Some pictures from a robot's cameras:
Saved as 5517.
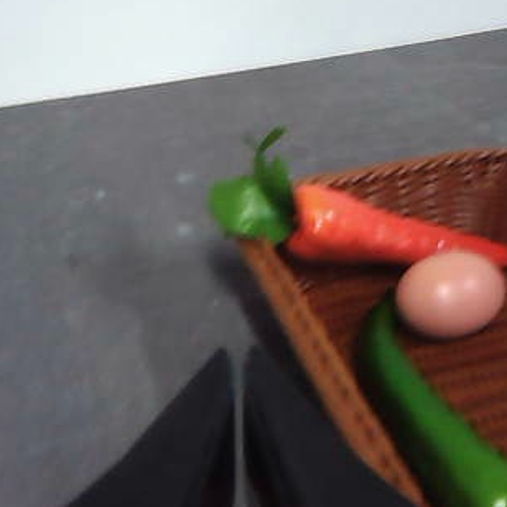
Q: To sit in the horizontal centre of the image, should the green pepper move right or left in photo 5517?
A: left
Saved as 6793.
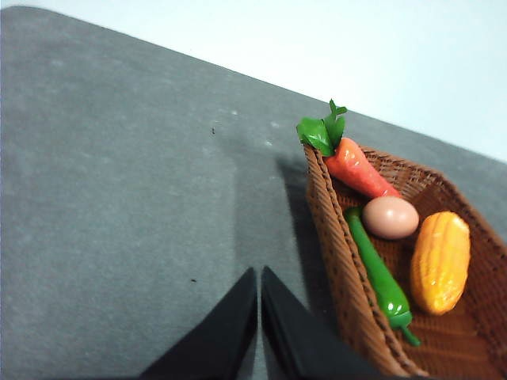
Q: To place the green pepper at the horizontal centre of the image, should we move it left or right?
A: left
